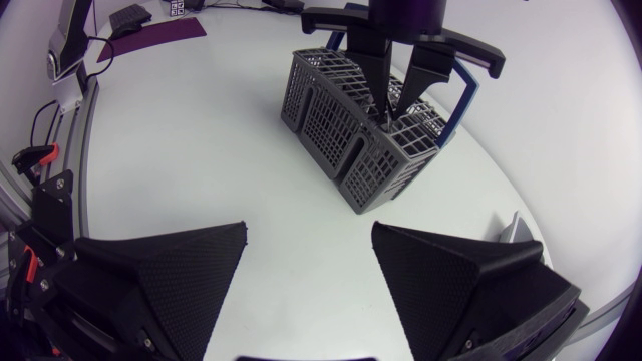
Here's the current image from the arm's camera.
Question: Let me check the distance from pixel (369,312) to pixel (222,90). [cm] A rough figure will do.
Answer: 42 centimetres.

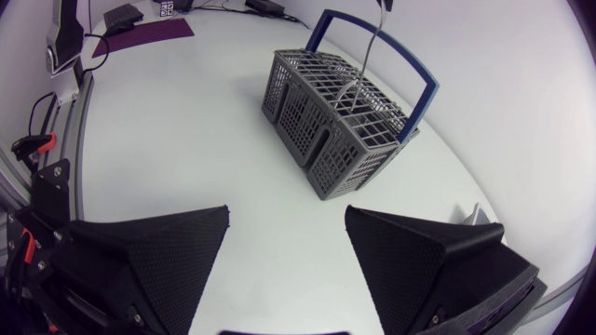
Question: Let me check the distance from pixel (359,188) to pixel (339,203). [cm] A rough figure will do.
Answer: 5 centimetres.

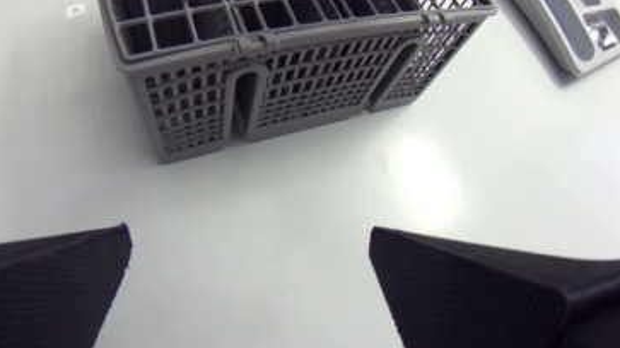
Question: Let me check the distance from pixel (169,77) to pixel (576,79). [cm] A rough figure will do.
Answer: 47 centimetres.

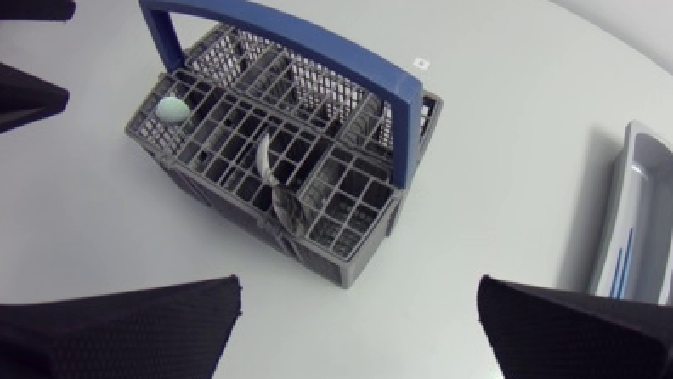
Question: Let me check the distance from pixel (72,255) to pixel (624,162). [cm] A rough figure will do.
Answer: 63 centimetres.

